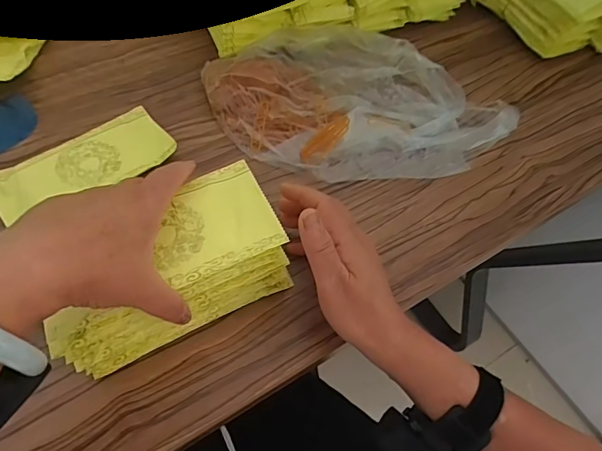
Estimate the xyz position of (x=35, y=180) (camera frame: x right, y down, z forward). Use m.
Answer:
(-0.259, -0.044, 0.430)

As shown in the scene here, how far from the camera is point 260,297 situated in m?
0.386

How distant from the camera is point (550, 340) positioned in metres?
1.108

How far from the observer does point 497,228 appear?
1.474ft

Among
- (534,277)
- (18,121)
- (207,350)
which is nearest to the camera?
(207,350)

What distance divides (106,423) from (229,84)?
0.352m

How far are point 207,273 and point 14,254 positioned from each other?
12.6 centimetres

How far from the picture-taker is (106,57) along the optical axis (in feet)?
1.820

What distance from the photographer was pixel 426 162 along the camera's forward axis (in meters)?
0.481

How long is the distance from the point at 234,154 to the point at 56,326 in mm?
252

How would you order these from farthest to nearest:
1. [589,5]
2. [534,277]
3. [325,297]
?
[534,277], [589,5], [325,297]

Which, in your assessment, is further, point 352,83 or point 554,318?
point 554,318

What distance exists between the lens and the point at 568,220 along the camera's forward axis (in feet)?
2.340

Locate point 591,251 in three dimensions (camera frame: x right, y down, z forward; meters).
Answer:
(0.467, 0.041, 0.708)

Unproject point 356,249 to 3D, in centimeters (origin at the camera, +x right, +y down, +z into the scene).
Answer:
(4.3, 1.9, 33.8)

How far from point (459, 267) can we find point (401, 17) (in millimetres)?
380

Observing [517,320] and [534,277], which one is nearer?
[534,277]

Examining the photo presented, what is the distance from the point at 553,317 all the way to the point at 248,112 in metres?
0.953

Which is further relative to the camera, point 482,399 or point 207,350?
point 207,350

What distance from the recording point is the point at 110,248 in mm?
251

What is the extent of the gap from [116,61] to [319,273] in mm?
409

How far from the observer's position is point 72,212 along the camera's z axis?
253 millimetres

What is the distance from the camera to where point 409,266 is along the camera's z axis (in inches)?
16.26
